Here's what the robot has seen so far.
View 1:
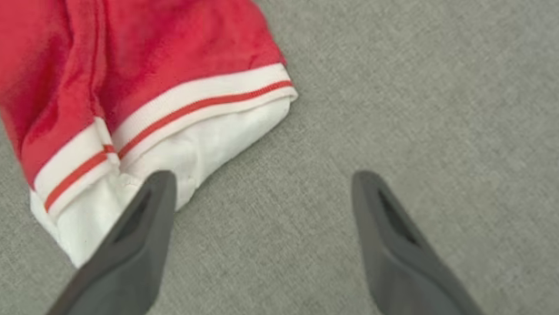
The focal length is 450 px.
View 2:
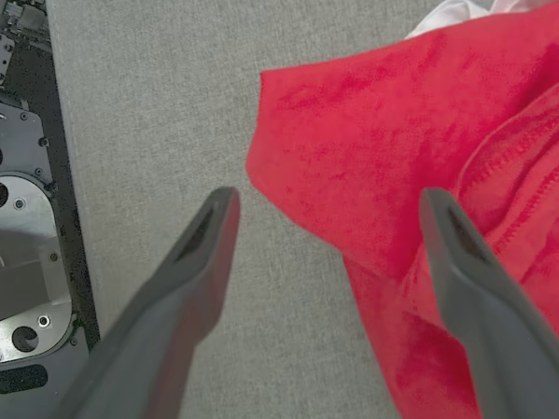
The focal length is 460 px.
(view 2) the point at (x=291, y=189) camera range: 17.4 centimeters
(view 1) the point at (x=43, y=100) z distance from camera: 17.1 centimeters
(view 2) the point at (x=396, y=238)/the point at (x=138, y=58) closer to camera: the point at (x=396, y=238)
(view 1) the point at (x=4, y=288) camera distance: 19.6 centimeters
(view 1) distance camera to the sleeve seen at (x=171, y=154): 18.4 centimeters
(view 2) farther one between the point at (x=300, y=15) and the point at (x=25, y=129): the point at (x=25, y=129)
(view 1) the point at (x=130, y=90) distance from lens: 18.5 centimeters
